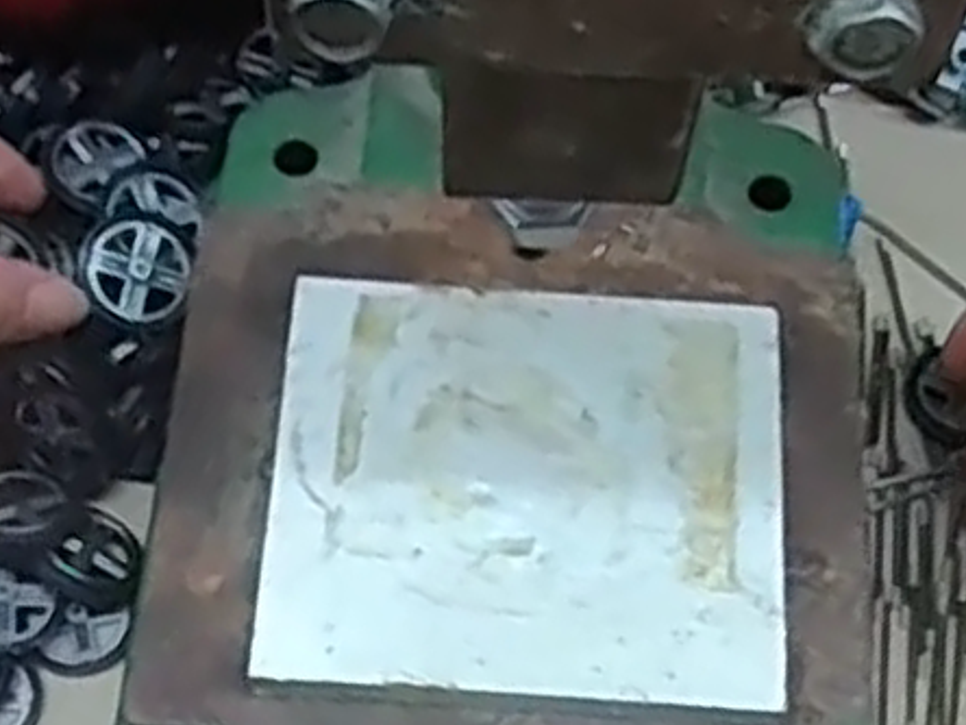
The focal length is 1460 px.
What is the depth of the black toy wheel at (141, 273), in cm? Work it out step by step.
Endpoints: (76, 273), (191, 273)
Real span ≈ 2.8 cm
Span in the image = 191 - 76 = 115 px
Depth = focal length × real span / span in the image = 1460 × 2.8 / 115 = 35.5 cm
